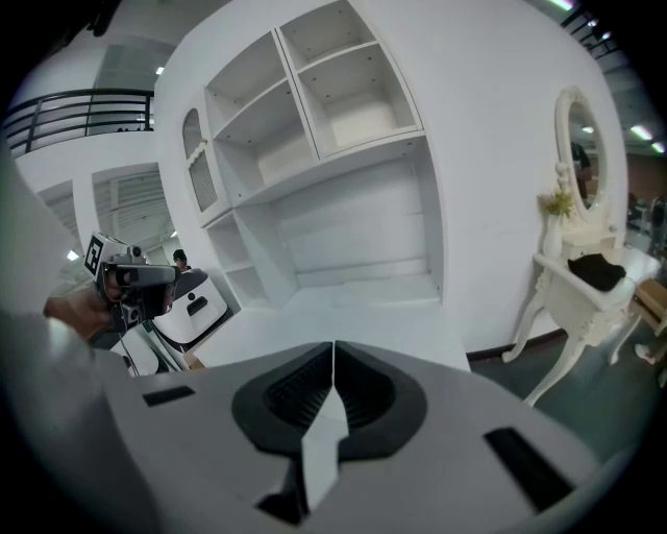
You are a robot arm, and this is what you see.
Of pixel 244,201 and pixel 379,281, which has the smaller depth?
=> Going with pixel 244,201.
How much distance separates the camera from pixel 251,267?
=> Maybe 650 millimetres.
Tell me how far into the scene pixel 258,241 sits, measured from the camera.
=> Maybe 662 millimetres.
I want to know how far pixel 222,222 is from the camera.
=> 654 millimetres.
Find the depth of pixel 363,275.
=> It's about 741 millimetres away.
Give me the range from the camera to pixel 446,260.
=> I'd say 394 millimetres.
